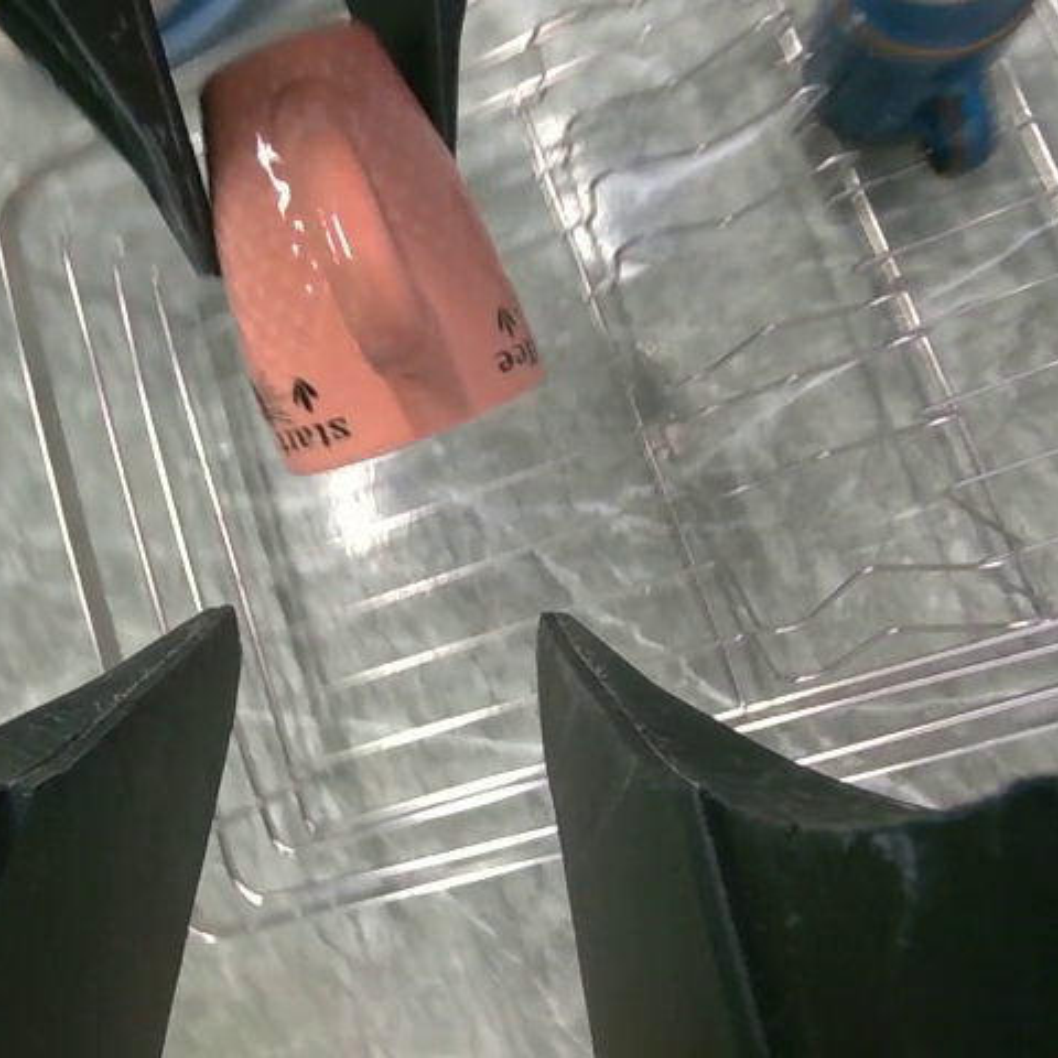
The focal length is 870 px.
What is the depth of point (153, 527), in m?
0.449
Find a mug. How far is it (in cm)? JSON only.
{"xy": [384, 331], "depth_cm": 15.5}
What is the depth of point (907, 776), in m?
0.340
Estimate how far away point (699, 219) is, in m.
0.378
